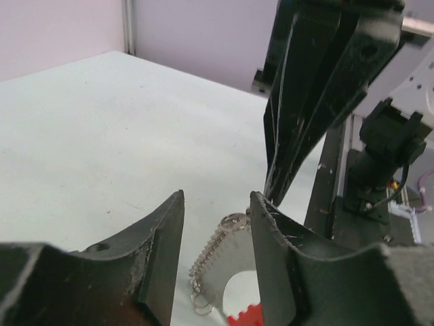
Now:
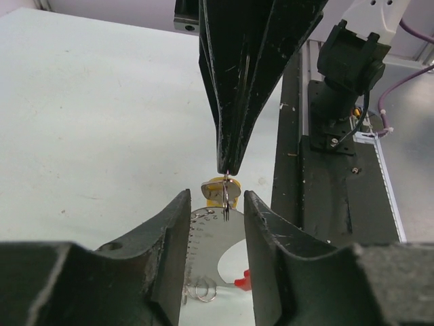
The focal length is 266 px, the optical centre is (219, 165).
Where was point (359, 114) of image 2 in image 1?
[396, 187]
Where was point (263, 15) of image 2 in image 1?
moved
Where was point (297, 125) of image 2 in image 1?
[332, 186]
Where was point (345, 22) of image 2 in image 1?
[390, 99]
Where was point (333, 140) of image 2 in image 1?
[367, 205]
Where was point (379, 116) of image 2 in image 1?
[418, 194]
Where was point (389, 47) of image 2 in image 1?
[431, 129]
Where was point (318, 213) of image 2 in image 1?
hidden
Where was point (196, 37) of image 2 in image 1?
[251, 94]
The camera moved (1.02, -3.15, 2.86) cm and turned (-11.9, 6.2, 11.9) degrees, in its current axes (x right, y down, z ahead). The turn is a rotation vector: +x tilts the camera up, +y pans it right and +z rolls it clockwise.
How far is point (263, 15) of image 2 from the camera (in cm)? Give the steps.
Match in image 1: it moved, so can't triangulate
Estimated depth ≈ 10.7 cm
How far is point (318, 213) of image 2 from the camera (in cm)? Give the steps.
Match in image 1: hidden, so can't triangulate
Estimated depth ≈ 33.9 cm
